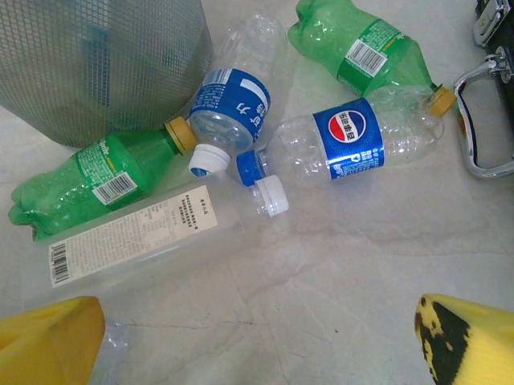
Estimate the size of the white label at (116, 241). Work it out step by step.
Actual size ≈ 12.5 cm
Edge pixels: (49, 267), (211, 205)
Size in the image = √((211 − 49)² + (267 − 205)²) = 173 px
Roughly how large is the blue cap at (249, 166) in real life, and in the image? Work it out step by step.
Actual size ≈ 2.5 cm
Edge pixels: (244, 153), (255, 181)
Size in the image = √((255 − 244)² + (181 − 153)²) = 30 px
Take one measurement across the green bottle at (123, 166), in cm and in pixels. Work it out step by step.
Actual size ≈ 16.1 cm
Edge pixels: (20, 224), (190, 130)
Size in the image = √((190 − 20)² + (224 − 130)²) = 194 px
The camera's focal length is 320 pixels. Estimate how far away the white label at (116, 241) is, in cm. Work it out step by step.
Depth = focal length × actual size / size in the image = 320 × 12.5 / 173 = 23.1 cm
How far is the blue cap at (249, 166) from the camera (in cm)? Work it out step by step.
Depth = focal length × actual size / size in the image = 320 × 2.5 / 30 = 26.7 cm
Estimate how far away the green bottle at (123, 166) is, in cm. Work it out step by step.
Depth = focal length × actual size / size in the image = 320 × 16.1 / 194 = 26.6 cm
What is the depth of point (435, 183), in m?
0.264
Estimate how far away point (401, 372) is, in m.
0.218
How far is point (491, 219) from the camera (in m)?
0.247
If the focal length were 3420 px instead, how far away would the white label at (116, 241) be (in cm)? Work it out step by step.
Depth = focal length × actual size / size in the image = 3420 × 12.5 / 173 = 247.1 cm
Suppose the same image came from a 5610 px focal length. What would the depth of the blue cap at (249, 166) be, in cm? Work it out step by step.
Depth = focal length × actual size / size in the image = 5610 × 2.5 / 30 = 467.5 cm
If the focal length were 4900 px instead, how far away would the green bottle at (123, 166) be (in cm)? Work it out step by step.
Depth = focal length × actual size / size in the image = 4900 × 16.1 / 194 = 406.6 cm
